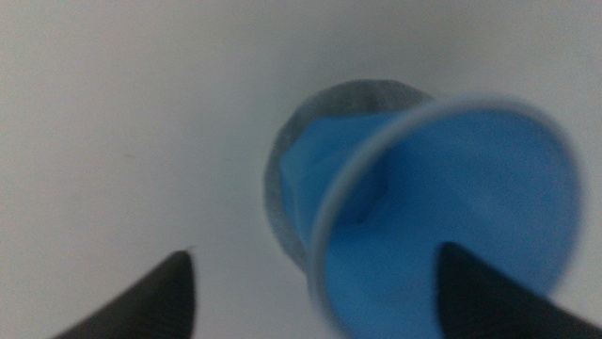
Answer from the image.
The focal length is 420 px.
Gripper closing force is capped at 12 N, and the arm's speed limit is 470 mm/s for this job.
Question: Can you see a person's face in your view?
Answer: No, there is no face in view.

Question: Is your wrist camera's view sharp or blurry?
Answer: Blurry

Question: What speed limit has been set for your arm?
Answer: My arm's speed limit is 470 mm/s.

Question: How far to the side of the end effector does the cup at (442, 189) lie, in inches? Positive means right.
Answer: +2.3

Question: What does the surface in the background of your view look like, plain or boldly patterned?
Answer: It looks plain and pale, with no bold pattern.

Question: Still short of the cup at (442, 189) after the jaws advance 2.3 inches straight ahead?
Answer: Yes

